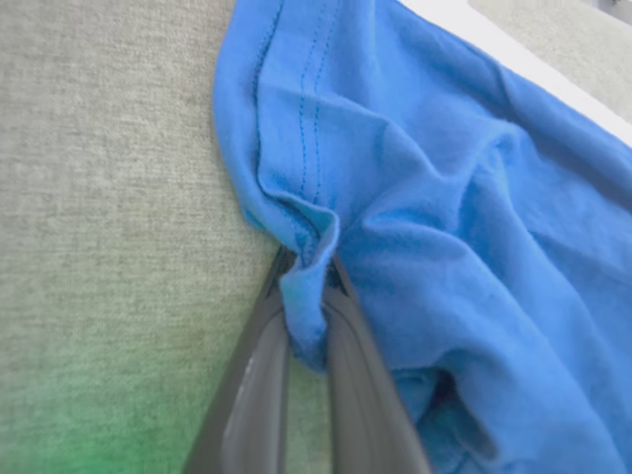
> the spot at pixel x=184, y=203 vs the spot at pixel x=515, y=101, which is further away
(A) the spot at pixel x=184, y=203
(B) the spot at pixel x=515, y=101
B
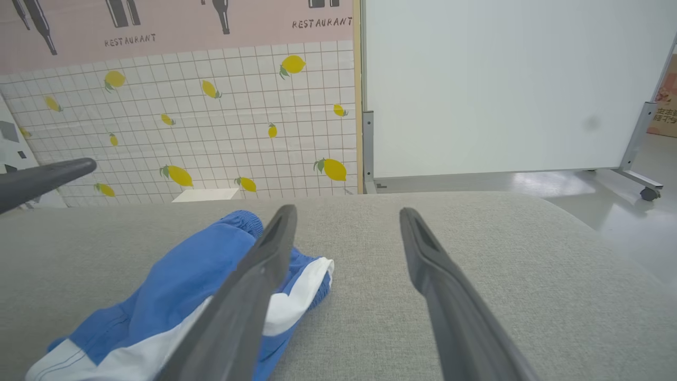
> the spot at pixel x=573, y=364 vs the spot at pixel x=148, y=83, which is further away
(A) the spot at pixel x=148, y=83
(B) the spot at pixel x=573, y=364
A
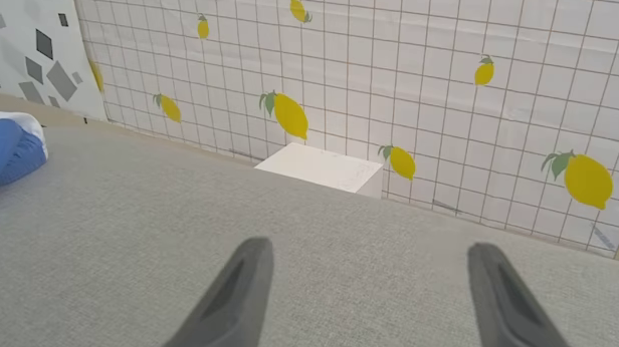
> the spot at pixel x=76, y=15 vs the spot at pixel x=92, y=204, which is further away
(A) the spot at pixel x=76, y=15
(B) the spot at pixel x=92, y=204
A
